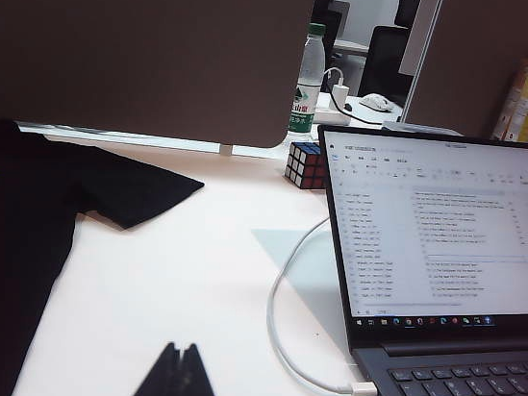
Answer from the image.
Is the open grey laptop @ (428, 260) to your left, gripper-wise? No
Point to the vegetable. Not in this picture
